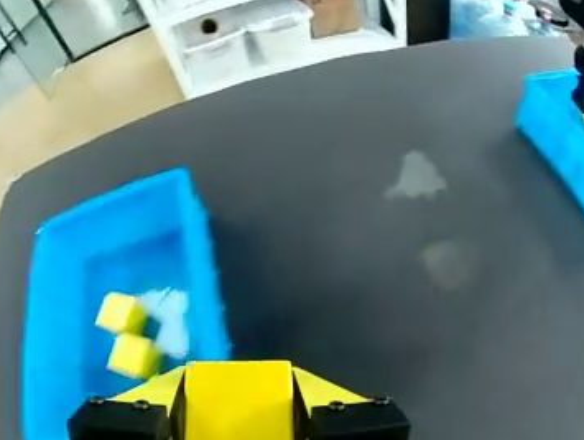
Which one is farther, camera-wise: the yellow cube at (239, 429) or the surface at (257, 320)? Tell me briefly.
Farther: the surface at (257, 320)
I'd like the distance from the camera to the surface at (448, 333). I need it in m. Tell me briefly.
It's about 0.252m away.
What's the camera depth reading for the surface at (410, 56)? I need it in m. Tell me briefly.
Close to 0.476m.
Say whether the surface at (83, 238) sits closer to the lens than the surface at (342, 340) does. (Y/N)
N
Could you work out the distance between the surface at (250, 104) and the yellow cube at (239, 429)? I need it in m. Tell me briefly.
Somewhere around 0.421m.
